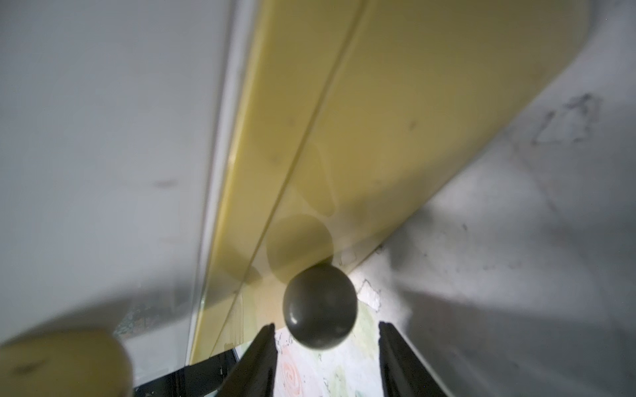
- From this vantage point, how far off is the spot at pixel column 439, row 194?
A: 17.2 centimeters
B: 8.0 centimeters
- B
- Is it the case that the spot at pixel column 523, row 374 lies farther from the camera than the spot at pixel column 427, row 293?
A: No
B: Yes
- A
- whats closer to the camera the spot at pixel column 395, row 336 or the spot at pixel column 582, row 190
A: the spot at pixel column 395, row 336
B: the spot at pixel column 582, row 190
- B
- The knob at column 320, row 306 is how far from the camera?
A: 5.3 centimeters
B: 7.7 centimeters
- B
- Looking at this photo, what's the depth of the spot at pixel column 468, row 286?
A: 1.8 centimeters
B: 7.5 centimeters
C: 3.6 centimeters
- B
